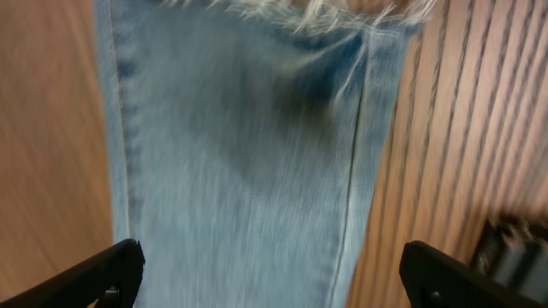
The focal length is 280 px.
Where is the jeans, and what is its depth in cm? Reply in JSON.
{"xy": [250, 92], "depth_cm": 12.7}
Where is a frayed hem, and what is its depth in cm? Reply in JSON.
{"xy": [326, 16], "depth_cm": 10.8}
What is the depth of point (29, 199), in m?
0.186
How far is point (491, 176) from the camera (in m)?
0.129
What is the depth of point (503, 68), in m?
0.107
